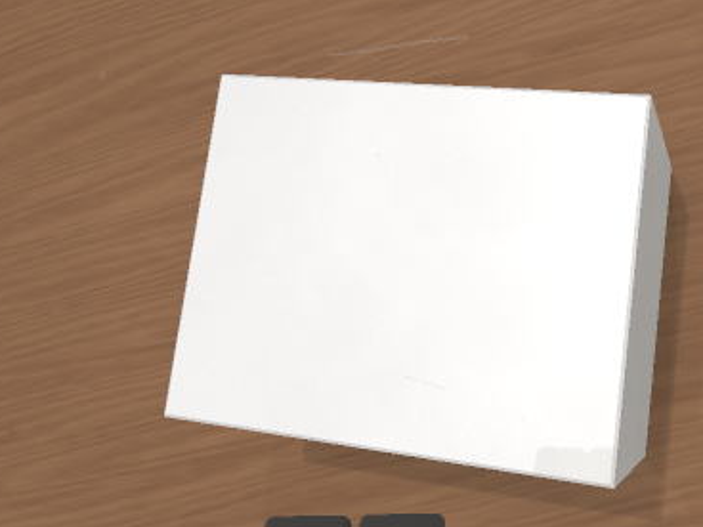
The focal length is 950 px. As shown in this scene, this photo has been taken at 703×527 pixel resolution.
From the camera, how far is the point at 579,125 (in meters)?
0.208

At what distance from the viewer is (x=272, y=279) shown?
9.17 inches

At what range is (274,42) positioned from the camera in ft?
1.095

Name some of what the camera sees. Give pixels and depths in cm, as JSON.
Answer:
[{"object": "box", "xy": [428, 272], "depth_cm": 21.8}]

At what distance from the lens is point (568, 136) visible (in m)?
0.209

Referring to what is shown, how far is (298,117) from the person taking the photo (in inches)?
9.25

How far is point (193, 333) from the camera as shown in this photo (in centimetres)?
23.9
